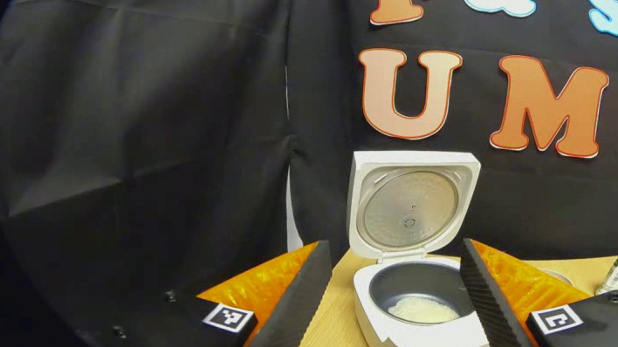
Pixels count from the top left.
measured depth of the surface at (377,217): 19.0 inches
measured depth of the surface at (609,64): 15.4 inches
measured depth of the surface at (376,80): 33.0 inches
